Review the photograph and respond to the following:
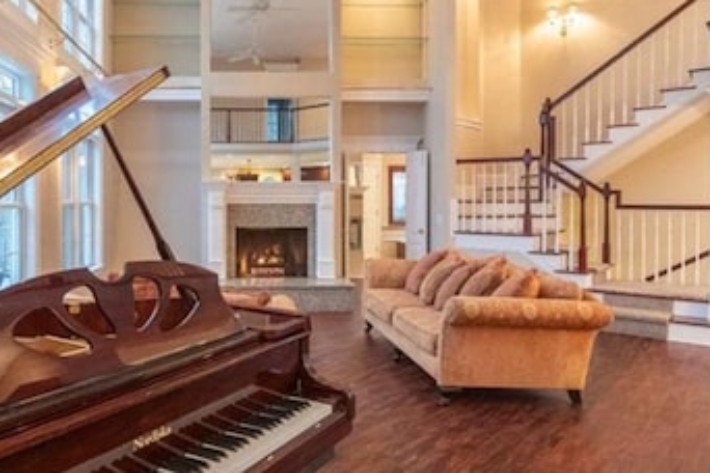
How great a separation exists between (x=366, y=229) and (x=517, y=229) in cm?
477

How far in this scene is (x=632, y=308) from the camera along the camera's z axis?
6274 millimetres

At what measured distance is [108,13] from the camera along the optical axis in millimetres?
6878

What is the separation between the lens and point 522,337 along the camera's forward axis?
12.7 ft

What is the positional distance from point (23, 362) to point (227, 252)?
6.03 m

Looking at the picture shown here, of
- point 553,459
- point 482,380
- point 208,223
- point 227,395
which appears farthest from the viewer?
point 208,223

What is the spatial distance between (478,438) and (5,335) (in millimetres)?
2854

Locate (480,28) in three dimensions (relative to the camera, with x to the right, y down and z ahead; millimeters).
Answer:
(1691, -2961, 8262)

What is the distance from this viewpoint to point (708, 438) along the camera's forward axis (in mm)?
3632

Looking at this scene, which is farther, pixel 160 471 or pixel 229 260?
pixel 229 260

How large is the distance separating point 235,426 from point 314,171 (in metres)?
6.50

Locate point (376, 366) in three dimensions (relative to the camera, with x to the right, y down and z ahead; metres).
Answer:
(0.13, 1.02, 4.65)

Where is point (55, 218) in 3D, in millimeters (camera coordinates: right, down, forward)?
(-2823, -160, 4883)

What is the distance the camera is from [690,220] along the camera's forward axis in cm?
701

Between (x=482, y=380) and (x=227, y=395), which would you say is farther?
(x=482, y=380)

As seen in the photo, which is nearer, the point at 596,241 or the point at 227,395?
the point at 227,395

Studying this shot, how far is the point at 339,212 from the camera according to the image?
7.20m

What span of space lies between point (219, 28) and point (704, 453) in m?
6.44

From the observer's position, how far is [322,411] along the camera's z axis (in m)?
1.64

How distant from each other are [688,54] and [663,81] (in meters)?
0.36

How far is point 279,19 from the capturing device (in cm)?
746

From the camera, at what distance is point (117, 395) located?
1138 mm

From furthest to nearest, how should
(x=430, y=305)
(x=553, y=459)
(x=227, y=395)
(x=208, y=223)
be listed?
(x=208, y=223), (x=430, y=305), (x=553, y=459), (x=227, y=395)
